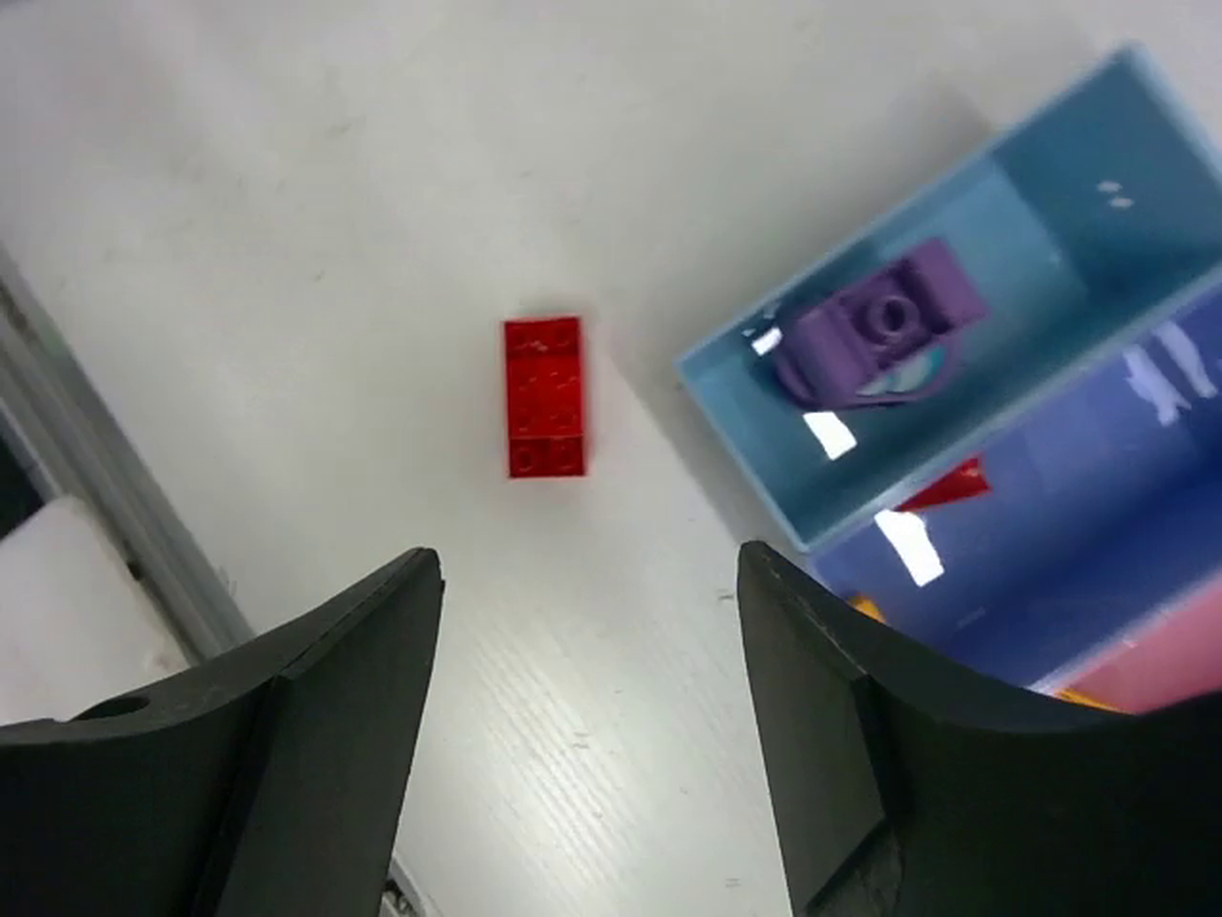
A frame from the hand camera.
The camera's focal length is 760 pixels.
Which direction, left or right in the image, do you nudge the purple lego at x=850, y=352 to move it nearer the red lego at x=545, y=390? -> left
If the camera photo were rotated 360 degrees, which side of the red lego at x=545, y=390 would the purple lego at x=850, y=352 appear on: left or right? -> right
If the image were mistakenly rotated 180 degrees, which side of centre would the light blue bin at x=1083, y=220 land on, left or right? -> left
